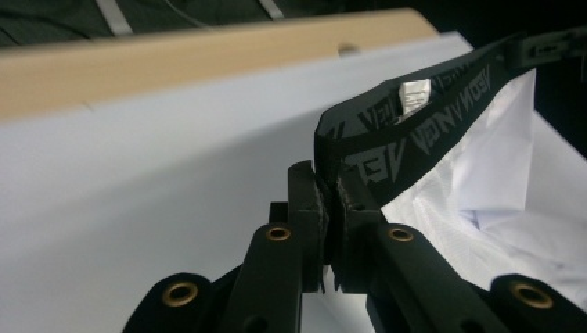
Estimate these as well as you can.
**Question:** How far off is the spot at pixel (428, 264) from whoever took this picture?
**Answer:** Its depth is about 2.4 in.

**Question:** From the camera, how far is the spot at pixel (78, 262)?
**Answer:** I'd say 7.7 in.

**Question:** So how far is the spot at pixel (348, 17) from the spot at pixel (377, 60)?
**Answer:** Around 5.3 in, point to point.

